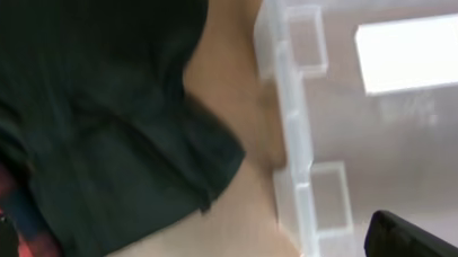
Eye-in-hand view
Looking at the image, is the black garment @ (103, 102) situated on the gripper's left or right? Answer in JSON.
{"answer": "left"}
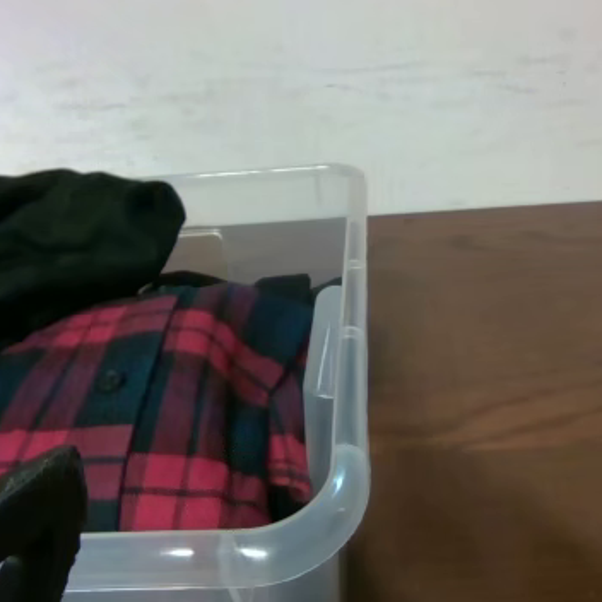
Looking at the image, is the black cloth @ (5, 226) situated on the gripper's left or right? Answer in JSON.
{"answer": "left"}
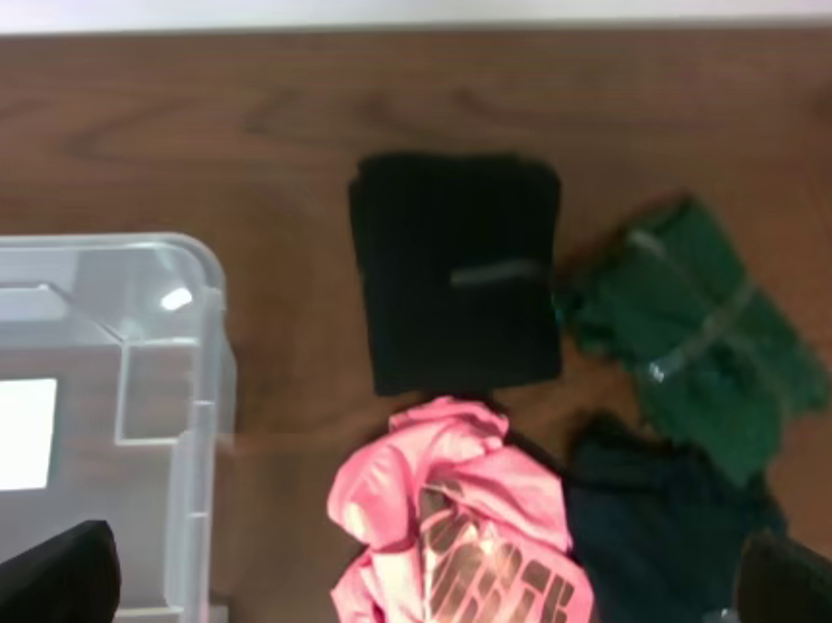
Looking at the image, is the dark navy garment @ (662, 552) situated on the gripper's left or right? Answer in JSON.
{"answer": "right"}
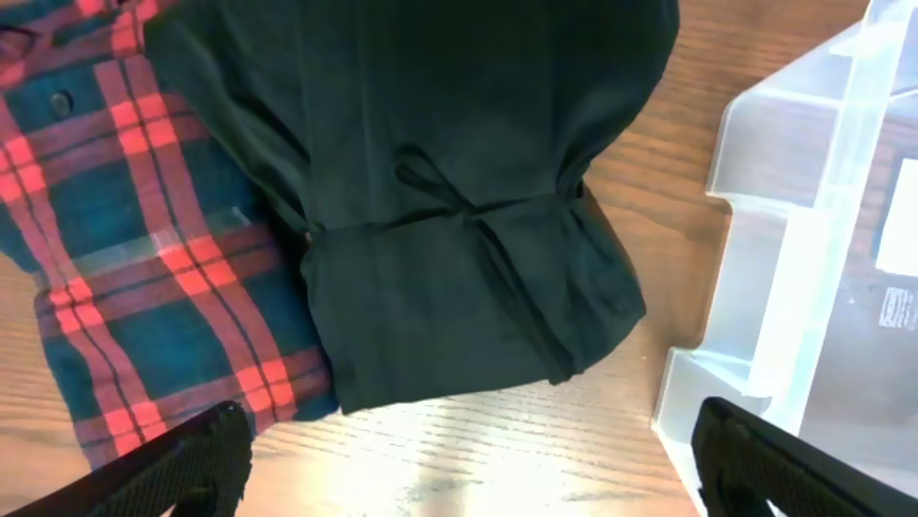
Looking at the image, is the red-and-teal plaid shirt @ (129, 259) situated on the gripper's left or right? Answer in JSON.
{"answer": "left"}
